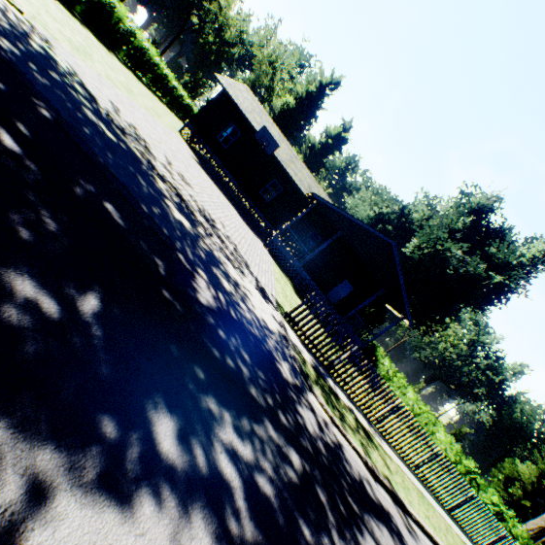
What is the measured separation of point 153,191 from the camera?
6.73m

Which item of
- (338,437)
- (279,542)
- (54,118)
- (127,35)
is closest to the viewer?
(279,542)

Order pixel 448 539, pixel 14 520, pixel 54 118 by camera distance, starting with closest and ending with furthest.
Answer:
pixel 14 520 < pixel 54 118 < pixel 448 539

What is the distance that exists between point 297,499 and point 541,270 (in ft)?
131

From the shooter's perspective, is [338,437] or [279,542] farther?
[338,437]

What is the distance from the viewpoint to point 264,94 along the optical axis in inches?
3055

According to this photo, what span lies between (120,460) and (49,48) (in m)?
9.98

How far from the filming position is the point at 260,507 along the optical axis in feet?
9.29

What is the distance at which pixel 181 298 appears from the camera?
4.45 m

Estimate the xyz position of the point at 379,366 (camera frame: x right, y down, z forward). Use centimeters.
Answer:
(913, 808, 2615)

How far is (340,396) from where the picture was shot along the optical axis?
28.4 ft

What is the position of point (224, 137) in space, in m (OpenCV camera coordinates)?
(-4.94, -13.96, 33.01)

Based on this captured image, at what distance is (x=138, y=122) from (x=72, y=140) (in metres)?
7.51

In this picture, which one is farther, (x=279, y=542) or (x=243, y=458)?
(x=243, y=458)

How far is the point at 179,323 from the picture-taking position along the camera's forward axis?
3.92 metres

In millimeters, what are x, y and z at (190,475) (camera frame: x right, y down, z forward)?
(-650, 1618, 2407)

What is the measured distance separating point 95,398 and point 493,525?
16.0m

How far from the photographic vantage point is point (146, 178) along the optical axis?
7076 mm

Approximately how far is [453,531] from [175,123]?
30181 millimetres

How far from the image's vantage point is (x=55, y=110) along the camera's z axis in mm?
5327

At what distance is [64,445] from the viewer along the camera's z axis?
179 cm

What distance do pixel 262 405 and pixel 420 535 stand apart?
5608 mm

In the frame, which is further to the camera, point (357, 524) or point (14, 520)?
point (357, 524)
